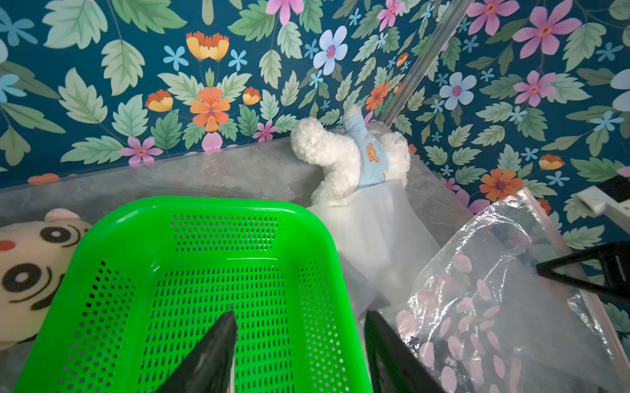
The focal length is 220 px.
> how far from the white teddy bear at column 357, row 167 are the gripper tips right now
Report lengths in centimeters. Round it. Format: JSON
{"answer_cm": 38}
